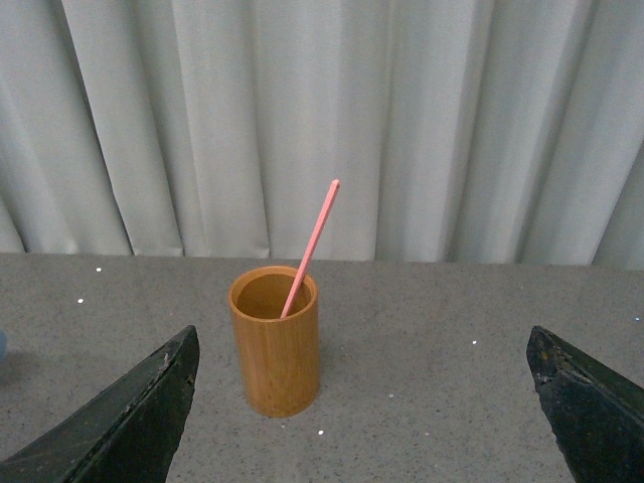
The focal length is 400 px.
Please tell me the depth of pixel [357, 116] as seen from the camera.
It's 529mm away.

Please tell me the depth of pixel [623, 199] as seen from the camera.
It's 617mm away.

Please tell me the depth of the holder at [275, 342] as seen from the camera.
It's 345mm away.

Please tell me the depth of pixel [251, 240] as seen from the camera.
It's 633mm away.

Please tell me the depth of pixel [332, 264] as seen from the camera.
It's 631mm away.

